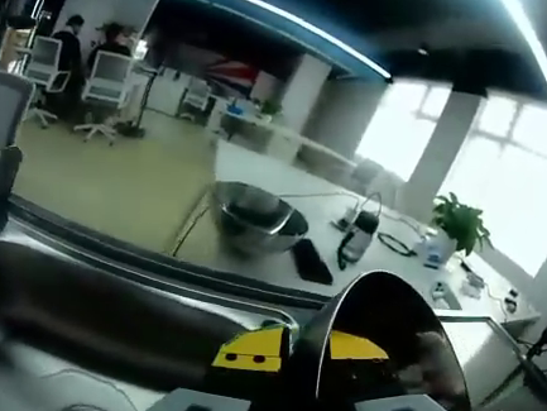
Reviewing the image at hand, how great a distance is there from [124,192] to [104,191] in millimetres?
189

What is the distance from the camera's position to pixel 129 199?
1988mm

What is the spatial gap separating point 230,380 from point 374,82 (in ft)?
19.741

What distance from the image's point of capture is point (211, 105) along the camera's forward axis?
4.959 meters

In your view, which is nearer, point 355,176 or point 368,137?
point 355,176

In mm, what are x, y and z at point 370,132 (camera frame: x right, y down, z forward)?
(1856, -1422, 4793)

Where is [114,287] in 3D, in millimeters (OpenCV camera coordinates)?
(-185, 93, 259)

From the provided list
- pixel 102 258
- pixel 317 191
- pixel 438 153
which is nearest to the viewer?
pixel 102 258

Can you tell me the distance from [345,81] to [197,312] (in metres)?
6.308

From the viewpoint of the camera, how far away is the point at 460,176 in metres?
2.901

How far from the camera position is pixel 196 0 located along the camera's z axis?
11.278 feet

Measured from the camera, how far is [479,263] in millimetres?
1591

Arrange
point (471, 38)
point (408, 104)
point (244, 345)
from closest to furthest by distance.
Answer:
point (244, 345) < point (471, 38) < point (408, 104)

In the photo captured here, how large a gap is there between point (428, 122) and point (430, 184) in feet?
3.487

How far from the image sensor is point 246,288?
33.6cm

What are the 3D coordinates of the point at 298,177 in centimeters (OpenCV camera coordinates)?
(12.4, -13.7, 131.2)

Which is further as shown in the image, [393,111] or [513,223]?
[393,111]

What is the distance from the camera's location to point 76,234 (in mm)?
270

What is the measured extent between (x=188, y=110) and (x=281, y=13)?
2536 millimetres

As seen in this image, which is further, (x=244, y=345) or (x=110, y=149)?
(x=110, y=149)

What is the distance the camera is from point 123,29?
286.5cm

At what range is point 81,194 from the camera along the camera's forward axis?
1709 millimetres

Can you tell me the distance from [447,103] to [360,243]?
3.941 m
